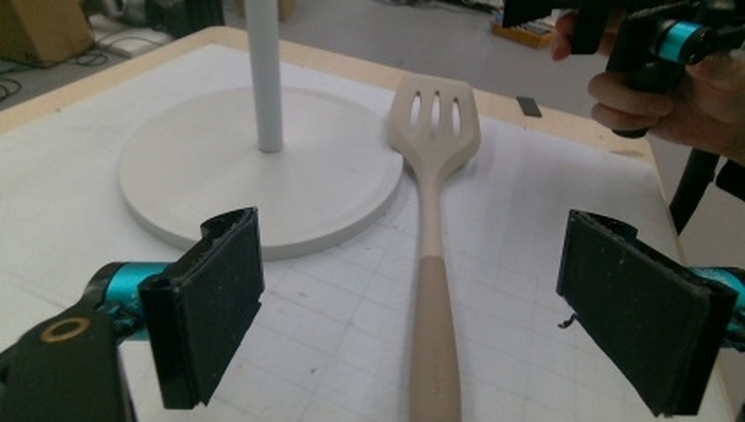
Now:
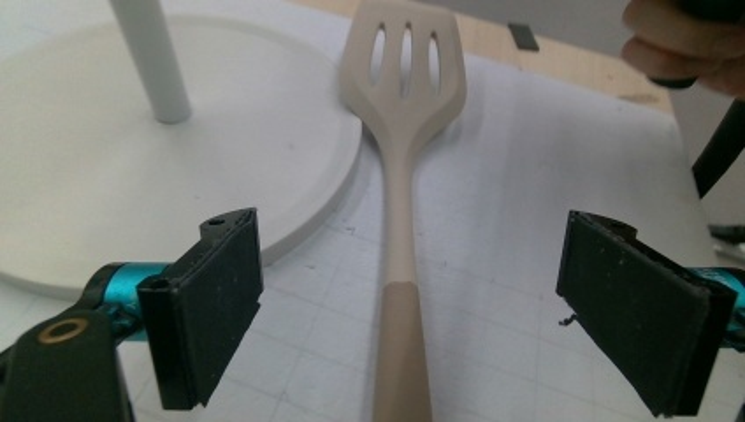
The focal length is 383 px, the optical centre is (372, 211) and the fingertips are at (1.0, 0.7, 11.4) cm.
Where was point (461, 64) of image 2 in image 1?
[476, 120]
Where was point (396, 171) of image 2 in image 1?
[428, 189]
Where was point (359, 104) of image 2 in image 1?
[401, 144]
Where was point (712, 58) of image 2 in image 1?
[651, 116]
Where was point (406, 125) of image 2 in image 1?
[436, 159]
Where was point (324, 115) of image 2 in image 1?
[375, 152]
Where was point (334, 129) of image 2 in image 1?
[383, 160]
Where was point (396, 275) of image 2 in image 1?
[428, 254]
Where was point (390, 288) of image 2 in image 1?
[424, 260]
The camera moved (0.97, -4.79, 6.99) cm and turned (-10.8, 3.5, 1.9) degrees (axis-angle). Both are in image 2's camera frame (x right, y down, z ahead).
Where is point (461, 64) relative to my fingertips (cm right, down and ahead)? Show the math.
Match in image 1: (476, 120)
Lens distortion: small
Without the rotation = (476, 120) rotated by (10.8, -3.5, -1.9) degrees = (453, 38)
Disparity in y = 38 - 64 = -26 px
Pixels from centre = 38 - 211 = -173 px
Depth = (focal length · move down - pixels from centre · move ahead) / disparity = (383 · (-4.79) - (-173) · 6.99) / (-26) = (-1834.57 - (-1209.27)) / (-26) = -625.3 / (-26) = 24.0 cm
Right of the camera = (x - centre x) · depth / focal length = (461 - 372) · 24.0 / 383 = 5.6 cm
Down from the camera = (y - centre y) · depth / focal length = (64 - 211) · 24.0 / 383 = -9.2 cm
Offset = (right, down, depth) - fingertips = (5.6, -9.2, 24.0) - (1.0, 0.7, 11.4) = (4.6, -9.9, 12.6) cm
Between the fingers? no
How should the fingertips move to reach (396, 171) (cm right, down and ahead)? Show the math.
Match in image 1: (428, 189)
Lens distortion: small
Without the rotation = (428, 189) rotated by (10.8, -3.5, -1.9) degrees = (404, 114)
Disparity in y = 114 - 171 = -57 px
Pixels from centre = 114 - 211 = -97 px
Depth = (focal length · move down - pixels from centre · move ahead) / disparity = (383 · (-4.79) - (-97) · 6.99) / (-57) = (-1834.57 - (-678.03)) / (-57) = -1156.54 / (-57) = 20.3 cm
Right of the camera = (x - centre x) · depth / focal length = (396 - 372) · 20.3 / 383 = 1.3 cm
Down from the camera = (y - centre y) · depth / focal length = (171 - 211) · 20.3 / 383 = -2.1 cm
Offset = (right, down, depth) - fingertips = (1.3, -2.1, 20.3) - (1.0, 0.7, 11.4) = (0.3, -2.8, 8.9) cm
Between the fingers? no
